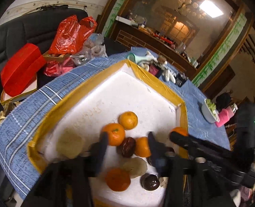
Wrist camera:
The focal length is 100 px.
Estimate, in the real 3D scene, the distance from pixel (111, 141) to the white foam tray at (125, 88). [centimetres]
It comes to 16 cm.

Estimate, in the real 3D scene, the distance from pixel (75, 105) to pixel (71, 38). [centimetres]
It comes to 65 cm.

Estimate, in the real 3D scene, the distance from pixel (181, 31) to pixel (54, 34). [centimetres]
It comes to 145 cm.

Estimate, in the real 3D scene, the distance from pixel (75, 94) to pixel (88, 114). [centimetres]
It comes to 4 cm.

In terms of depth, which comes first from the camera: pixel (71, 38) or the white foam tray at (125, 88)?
The white foam tray at (125, 88) is closest.

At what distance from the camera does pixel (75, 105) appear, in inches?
About 7 in from the camera.

